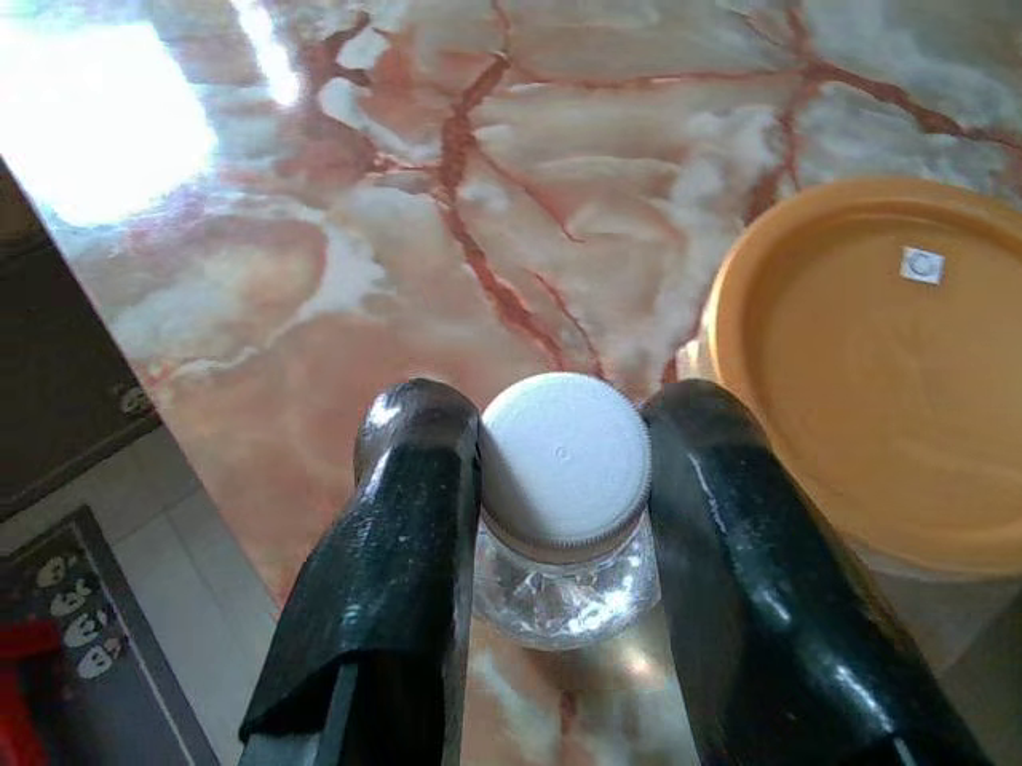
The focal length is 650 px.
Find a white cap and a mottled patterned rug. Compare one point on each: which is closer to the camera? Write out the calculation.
White cap: at (566, 458), depth ≈ 9.5 cm
Mottled patterned rug: at (104, 701), depth ≈ 85.7 cm
Compare the depths: 9.5 < 85.7
Closer to the camera: white cap
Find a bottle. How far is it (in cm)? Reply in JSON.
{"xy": [566, 565], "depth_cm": 9.6}
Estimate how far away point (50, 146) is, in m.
0.289
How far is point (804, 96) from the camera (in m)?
0.291
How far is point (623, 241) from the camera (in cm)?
25.6
